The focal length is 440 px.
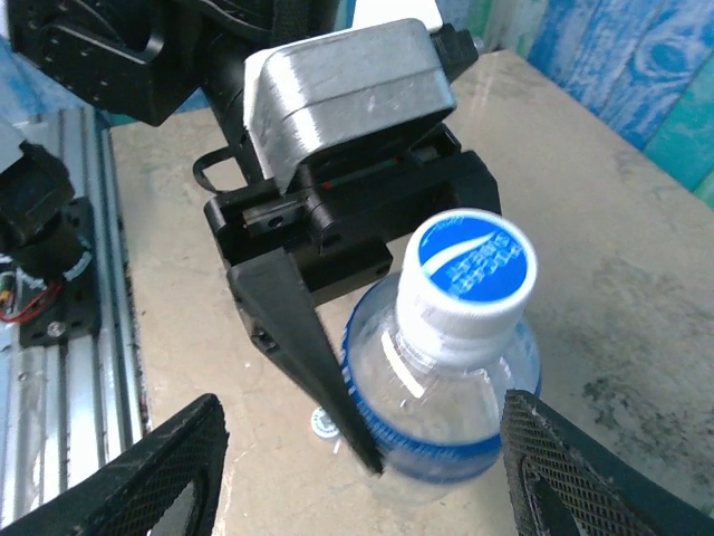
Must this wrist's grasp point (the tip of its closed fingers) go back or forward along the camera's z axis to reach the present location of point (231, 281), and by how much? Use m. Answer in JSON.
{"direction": "forward", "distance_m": 0.040}

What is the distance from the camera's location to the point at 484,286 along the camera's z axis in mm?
93

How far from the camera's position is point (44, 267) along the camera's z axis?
43.4 cm

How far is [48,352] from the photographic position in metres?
0.418

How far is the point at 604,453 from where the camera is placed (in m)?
0.065

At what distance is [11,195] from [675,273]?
0.671 metres

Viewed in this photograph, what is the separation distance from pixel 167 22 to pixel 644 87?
68.2cm

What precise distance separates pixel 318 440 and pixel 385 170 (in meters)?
0.289

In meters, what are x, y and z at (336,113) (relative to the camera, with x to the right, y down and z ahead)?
(-0.004, -0.032, 0.092)

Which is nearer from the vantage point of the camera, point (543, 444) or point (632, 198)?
point (543, 444)

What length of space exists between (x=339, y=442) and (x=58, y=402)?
0.840 feet

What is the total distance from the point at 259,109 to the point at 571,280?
469 mm

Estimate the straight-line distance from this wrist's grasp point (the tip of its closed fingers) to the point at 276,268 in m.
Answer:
0.059

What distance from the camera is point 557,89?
0.734 meters

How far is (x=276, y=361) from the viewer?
6.63 inches

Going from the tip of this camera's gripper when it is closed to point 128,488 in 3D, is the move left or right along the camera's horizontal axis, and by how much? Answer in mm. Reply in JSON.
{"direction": "left", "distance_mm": 33}

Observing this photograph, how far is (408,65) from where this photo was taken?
96 mm

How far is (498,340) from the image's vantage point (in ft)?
0.325

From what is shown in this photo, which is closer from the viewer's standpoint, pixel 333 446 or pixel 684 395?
pixel 333 446

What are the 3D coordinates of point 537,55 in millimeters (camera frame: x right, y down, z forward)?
(326, -380, 784)

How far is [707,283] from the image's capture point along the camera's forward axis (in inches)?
19.40

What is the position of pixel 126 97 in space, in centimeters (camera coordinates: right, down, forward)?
(-10.7, -7.8, 20.1)

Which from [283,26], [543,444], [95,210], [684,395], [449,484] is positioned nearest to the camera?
[543,444]

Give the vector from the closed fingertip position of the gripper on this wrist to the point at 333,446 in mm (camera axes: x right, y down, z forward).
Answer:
(-22, 122, 277)

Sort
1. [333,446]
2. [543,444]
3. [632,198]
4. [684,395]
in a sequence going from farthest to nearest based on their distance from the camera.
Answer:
1. [632,198]
2. [684,395]
3. [333,446]
4. [543,444]

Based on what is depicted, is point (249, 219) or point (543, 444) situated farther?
point (249, 219)

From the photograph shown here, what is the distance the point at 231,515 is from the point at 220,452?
0.982ft
